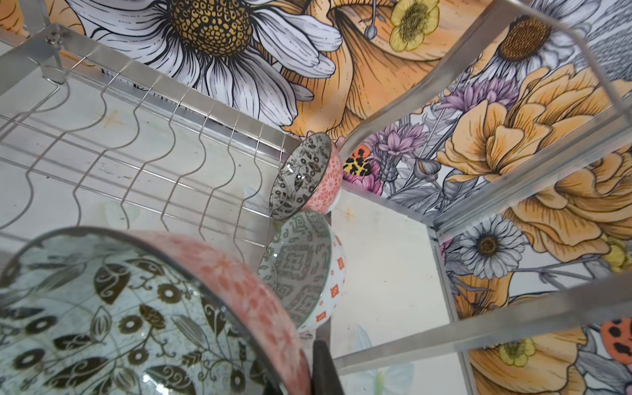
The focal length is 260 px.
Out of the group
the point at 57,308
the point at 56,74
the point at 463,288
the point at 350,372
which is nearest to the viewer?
the point at 57,308

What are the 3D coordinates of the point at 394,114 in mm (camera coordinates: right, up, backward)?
(86, 86, -297)

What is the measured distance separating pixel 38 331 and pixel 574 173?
646 millimetres

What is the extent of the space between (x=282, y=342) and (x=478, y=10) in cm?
40.7

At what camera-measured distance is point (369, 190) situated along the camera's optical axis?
1.858 ft

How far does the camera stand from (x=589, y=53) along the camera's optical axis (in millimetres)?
360

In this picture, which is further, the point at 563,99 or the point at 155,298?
the point at 563,99

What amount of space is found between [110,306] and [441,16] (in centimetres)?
41.2

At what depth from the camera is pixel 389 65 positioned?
372 mm

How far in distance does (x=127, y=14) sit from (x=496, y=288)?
2.330 feet

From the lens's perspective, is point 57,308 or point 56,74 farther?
point 56,74

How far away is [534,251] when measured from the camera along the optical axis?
18.15 inches

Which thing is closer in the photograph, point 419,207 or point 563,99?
point 563,99

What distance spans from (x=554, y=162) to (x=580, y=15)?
21.4 centimetres

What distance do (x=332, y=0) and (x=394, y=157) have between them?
0.265 m

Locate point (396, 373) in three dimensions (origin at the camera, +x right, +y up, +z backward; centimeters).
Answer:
(10.7, -22.2, -34.4)

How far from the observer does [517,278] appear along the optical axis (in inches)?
18.45

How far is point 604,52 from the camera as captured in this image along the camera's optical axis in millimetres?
359

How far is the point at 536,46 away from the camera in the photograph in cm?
35.4

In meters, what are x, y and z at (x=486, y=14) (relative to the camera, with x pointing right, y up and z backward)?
(0.130, 0.131, -0.211)

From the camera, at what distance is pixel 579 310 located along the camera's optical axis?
0.356ft

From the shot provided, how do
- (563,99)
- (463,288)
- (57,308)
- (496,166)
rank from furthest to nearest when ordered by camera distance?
1. (463,288)
2. (496,166)
3. (563,99)
4. (57,308)

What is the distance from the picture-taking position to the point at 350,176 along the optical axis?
53.6cm
